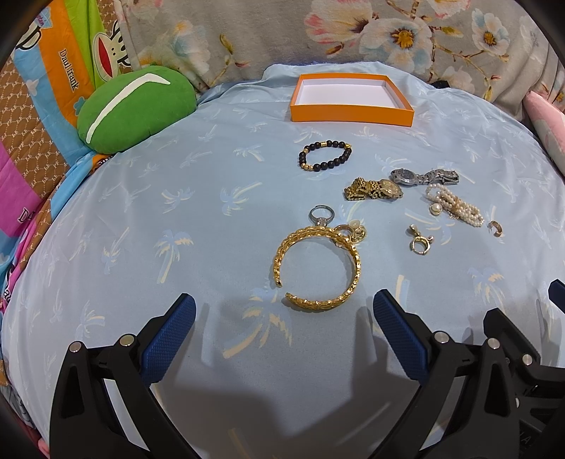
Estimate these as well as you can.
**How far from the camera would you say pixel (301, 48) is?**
42.7 cm

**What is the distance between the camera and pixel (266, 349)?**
11.1 cm

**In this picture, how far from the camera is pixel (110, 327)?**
12.2 cm

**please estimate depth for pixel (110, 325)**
12.4 cm

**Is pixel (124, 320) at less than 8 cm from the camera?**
no

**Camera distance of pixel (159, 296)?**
14.1 cm

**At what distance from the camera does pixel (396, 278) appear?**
12.8 cm

